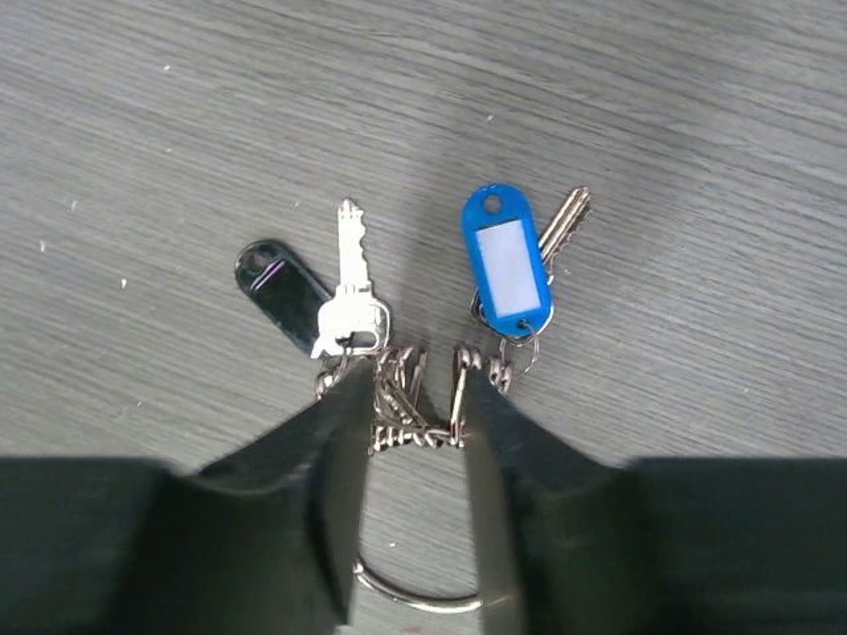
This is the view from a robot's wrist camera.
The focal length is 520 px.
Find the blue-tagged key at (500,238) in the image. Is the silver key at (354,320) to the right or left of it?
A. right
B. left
B
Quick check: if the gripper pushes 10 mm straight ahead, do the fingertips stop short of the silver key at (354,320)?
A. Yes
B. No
A
